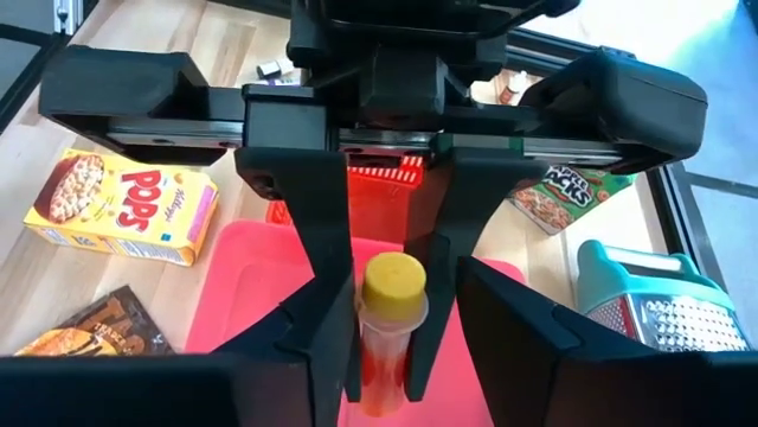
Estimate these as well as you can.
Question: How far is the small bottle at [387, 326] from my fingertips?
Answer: 20 mm.

